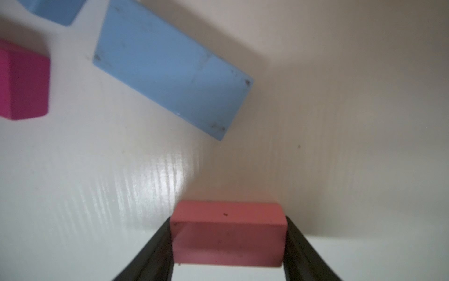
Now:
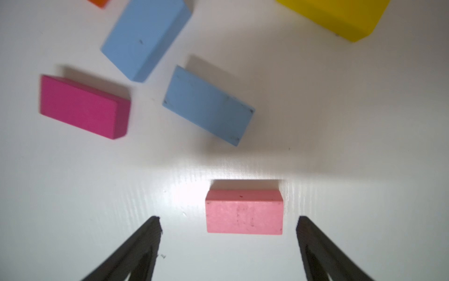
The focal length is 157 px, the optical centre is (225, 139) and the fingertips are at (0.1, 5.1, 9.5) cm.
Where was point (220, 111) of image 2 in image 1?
[194, 80]
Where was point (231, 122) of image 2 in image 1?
[212, 100]
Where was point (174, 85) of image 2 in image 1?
[111, 26]
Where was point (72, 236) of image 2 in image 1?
out of view
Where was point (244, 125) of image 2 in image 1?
[234, 106]
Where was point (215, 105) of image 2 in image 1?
[185, 69]
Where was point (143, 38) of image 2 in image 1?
out of view
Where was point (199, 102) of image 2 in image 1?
[158, 62]
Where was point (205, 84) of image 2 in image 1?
[167, 29]
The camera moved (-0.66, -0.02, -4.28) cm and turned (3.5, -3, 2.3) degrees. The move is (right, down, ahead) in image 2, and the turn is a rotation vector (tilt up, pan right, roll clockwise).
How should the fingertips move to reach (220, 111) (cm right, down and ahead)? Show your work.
Match in image 1: (194, 80)
Lens distortion: small
Without the rotation = (194, 80) rotated by (-3.5, 3, -2.3) degrees = (201, 92)
Shift in x = 201 - 220 = -19 px
Pixels from centre = 201 - 225 = -24 px
Depth = (focal length × move right - pixels from centre × move ahead) / shift = (157 × (-0.66) - (-24) × (-4.28)) / (-19) = (-103.62 - 102.72) / (-19) = -206.34 / (-19) = 10.9 cm
Right of the camera ≈ -0.4 cm
Down from the camera ≈ -1.8 cm
From the fingertips = (right, down, depth) - fingertips = (-0.4, -1.8, 10.9) - (0.1, 5.1, 9.5) = (-0.5, -6.9, 1.4) cm
If I closed now, would that point be between the fingertips? no
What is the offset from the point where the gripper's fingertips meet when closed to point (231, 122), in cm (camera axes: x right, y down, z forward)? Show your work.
Match in image 1: (212, 100)
Lens distortion: small
Without the rotation = (212, 100) rotated by (-3.5, 3, -2.3) degrees = (219, 111)
Shift in x = 219 - 231 = -12 px
Pixels from centre = 219 - 225 = -6 px
Depth = (focal length × move right - pixels from centre × move ahead) / shift = (157 × (-0.66) - (-6) × (-4.28)) / (-12) = (-103.62 - 25.68) / (-12) = -129.3 / (-12) = 10.8 cm
Right of the camera = (x - centre x) × depth / focal length = (231 - 225) × 10.8 / 157 = 0.4 cm
Down from the camera = (y - centre y) × depth / focal length = (122 - 139) × 10.8 / 157 = -1.2 cm
From the fingertips = (right, down, depth) - fingertips = (0.4, -1.2, 10.8) - (0.1, 5.1, 9.5) = (0.3, -6.3, 1.3) cm
If I closed now, would that point be between the fingertips? no
